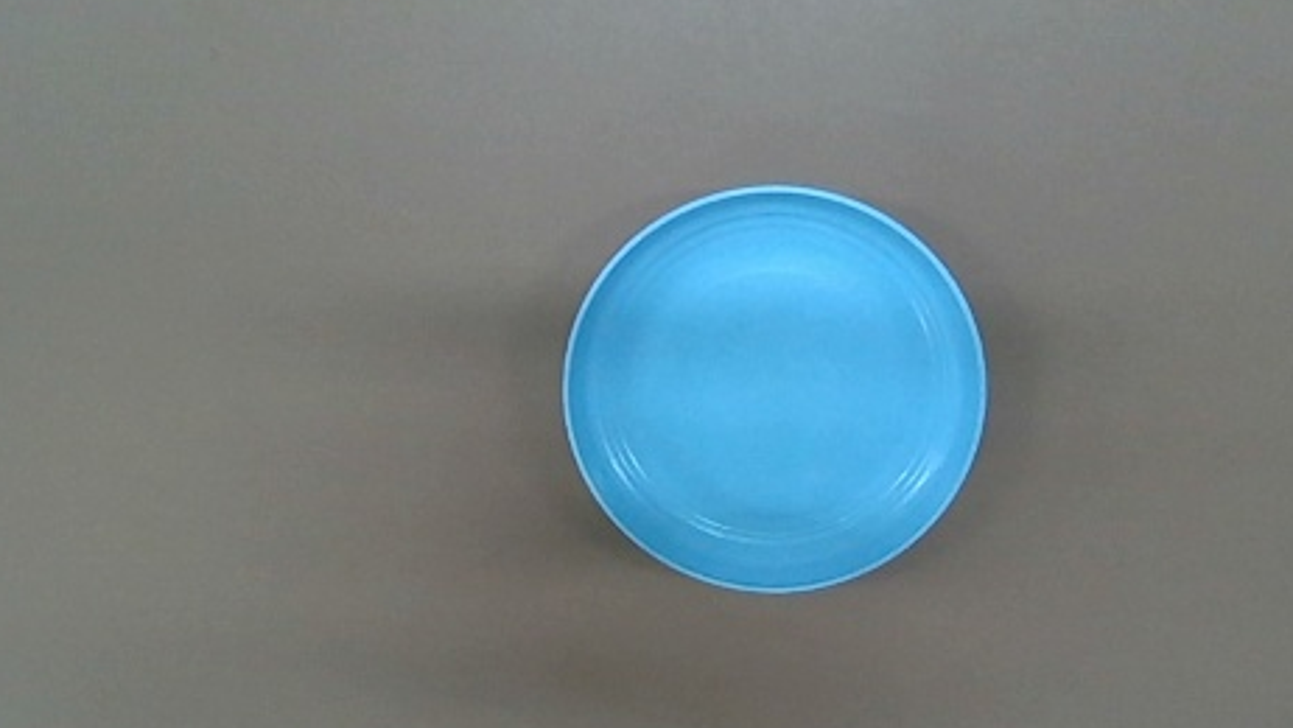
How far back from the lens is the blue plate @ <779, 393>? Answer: About 52.8 centimetres.
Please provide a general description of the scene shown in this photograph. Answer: A single round, blue plate or shallow dish with a raised rim rests on a plain greyish-brown surface, seen from above. The dish is empty and has a slightly glossy finish with faint reflections. No other objects are visible, and soft shadows fall on the surface around it.
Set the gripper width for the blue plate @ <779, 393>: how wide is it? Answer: That'd be about 19.8 centimetres.
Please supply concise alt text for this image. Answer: Empty blue plate on a plain greyish-brown surface
